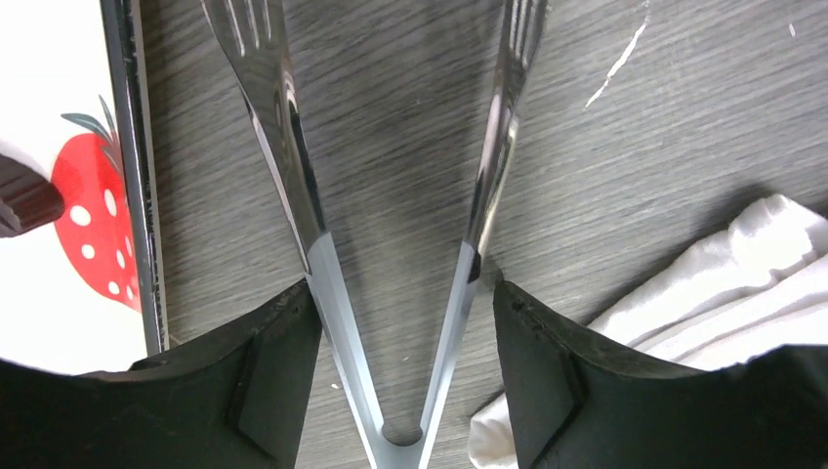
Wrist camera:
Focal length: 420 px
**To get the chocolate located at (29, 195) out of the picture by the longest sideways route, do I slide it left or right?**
Right

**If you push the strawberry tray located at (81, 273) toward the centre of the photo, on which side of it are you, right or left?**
Left

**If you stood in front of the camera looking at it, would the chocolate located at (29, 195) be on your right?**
Yes

